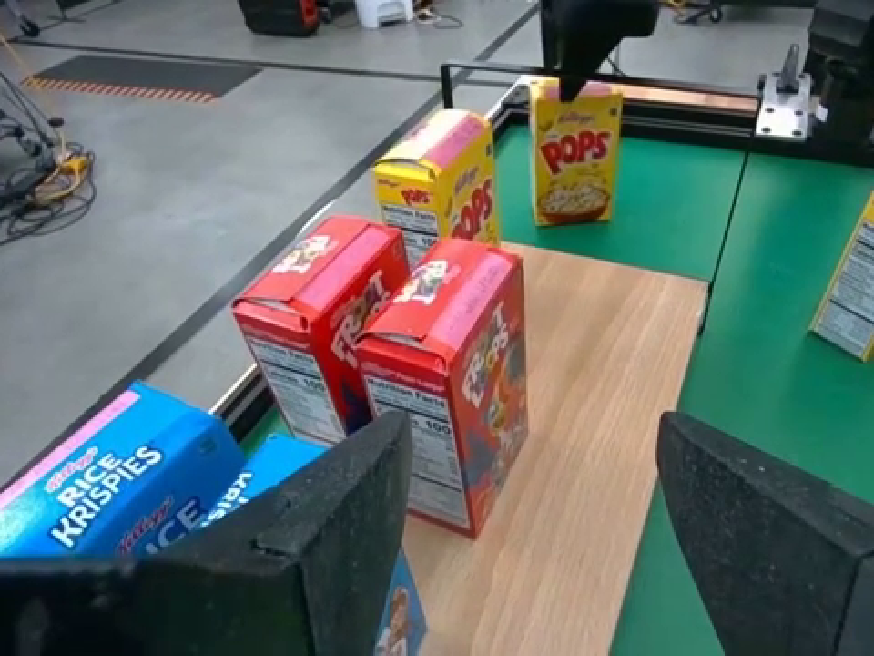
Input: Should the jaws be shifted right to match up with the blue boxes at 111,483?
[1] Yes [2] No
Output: [2] No
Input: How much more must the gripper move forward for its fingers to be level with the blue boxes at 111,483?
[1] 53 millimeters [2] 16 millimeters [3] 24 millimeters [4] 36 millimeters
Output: [1] 53 millimeters
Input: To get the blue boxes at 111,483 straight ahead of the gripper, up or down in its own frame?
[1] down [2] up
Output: [1] down
